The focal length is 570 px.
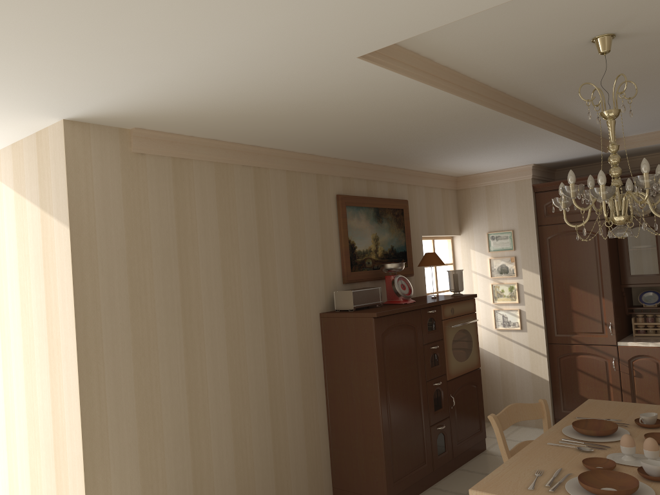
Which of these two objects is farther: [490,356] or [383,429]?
[490,356]

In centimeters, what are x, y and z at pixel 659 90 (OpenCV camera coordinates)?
(201, -96, 349)

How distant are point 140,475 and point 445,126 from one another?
2.65m

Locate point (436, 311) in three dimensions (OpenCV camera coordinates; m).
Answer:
(0.83, 0.50, 4.46)

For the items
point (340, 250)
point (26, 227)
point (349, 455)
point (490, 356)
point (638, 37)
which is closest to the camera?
point (638, 37)

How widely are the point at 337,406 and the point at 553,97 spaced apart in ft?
8.17

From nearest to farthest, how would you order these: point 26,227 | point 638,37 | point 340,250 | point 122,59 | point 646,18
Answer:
point 122,59, point 646,18, point 638,37, point 26,227, point 340,250

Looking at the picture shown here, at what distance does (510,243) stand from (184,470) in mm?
3725

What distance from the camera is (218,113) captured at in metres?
2.92

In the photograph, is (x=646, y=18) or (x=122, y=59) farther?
(x=646, y=18)

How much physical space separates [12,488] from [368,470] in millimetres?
2183

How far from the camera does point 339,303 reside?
163 inches

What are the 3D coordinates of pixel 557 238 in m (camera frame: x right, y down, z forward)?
(2.11, -0.08, 5.32)

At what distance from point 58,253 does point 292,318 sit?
5.25ft

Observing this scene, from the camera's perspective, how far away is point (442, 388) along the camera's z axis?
4.44 metres

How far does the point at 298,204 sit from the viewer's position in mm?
4069

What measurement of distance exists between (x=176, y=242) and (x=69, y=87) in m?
1.10

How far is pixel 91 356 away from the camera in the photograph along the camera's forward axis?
283 cm

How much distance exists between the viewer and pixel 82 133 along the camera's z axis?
2.89 metres

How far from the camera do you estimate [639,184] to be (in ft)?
7.56

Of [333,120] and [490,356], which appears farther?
[490,356]

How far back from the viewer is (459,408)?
4.63 meters

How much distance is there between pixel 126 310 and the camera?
2.99 meters
